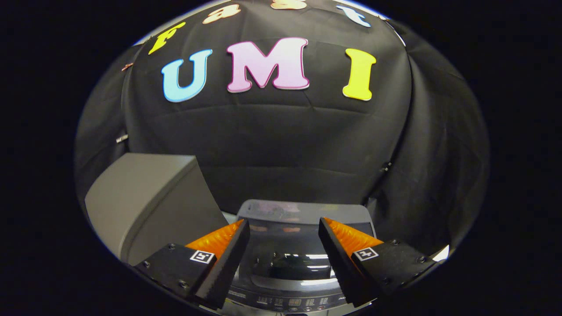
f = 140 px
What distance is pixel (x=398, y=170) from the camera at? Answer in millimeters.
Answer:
approximately 638 mm
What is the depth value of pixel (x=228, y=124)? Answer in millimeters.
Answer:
approximately 639 mm
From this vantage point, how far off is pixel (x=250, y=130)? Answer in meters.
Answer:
approximately 0.657 m
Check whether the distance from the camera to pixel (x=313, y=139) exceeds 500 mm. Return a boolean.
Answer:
true
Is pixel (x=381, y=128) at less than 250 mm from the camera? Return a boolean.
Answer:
false
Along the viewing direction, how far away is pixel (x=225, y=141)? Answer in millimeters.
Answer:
approximately 693 mm
